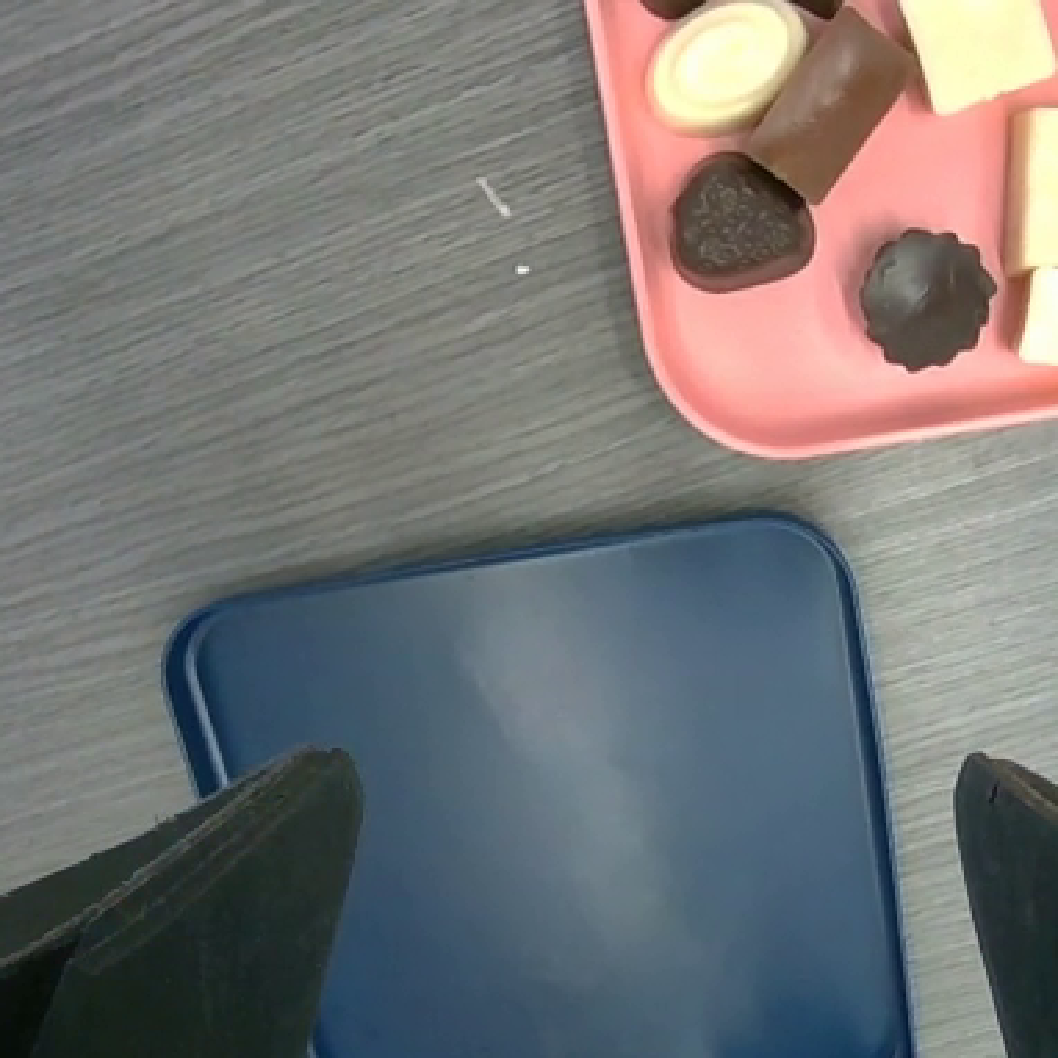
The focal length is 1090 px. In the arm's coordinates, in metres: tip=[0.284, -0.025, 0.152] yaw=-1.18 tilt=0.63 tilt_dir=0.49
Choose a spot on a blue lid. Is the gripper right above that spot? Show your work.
Blue lid: pixel (566, 826)
Going straight down, the gripper lands at: (697, 576)
Gap right in the picture ~ -0.036 m
Gap up in the picture ~ -0.073 m
Picture right, in the arm's axes = (cos(yaw), sin(yaw)) = (cos(-1.18), sin(-1.18)) = (0.381, -0.925)
Picture up, in the arm's axes = (-sin(yaw), cos(yaw)) = (0.925, 0.381)
Move = gap right * picture right + gap up * picture up = -0.036 * (0.381, -0.925) + (-0.073) * (0.925, 0.381) = (-0.081, 0.005) m
Goal = tip + move = (0.284, -0.025) + (-0.081, 0.005) = (0.203, -0.020) m
Distance to move = sqrt((-0.081)**2 + 0.005**2) = 0.081 m
Lined up (within 0.02 m)? 0.081 >= 0.02, so no
